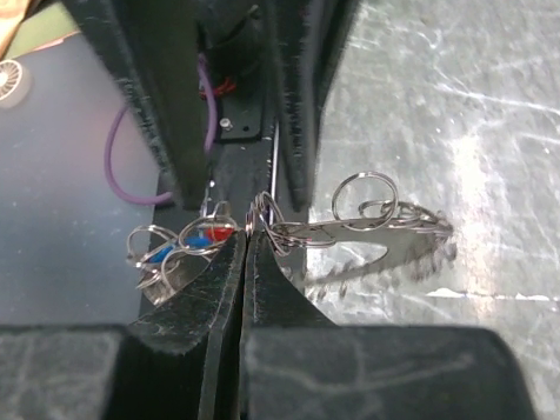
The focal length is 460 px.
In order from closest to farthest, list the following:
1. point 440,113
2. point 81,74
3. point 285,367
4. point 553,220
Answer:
point 285,367, point 553,220, point 440,113, point 81,74

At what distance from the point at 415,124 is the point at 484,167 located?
0.237 ft

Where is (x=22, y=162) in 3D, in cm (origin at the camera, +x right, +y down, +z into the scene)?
(-30.3, -5.5, 52.9)

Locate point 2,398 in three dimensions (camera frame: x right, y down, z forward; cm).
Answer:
(-1.9, 1.3, 3.1)

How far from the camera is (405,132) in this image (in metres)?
0.434

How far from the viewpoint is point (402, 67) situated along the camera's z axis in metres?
0.457

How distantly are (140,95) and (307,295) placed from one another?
320mm

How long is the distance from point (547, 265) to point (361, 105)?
21.3 centimetres

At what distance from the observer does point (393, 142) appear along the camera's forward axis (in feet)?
1.423

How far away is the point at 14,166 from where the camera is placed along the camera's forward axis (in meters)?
0.530

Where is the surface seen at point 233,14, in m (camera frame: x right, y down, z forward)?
(-0.040, -0.168, 0.386)

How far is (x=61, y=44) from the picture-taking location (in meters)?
0.578

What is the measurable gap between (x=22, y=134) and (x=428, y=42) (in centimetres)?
47.5

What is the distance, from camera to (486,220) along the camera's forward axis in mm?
393

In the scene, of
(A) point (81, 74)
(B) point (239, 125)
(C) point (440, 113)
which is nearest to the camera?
(C) point (440, 113)

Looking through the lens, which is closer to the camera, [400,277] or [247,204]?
[400,277]

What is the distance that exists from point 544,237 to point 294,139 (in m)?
0.340

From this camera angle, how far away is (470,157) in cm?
41.2

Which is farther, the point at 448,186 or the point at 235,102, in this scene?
the point at 235,102

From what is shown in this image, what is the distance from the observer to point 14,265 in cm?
48.5

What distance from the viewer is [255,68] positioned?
0.482 metres

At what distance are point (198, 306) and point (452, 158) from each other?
0.376m
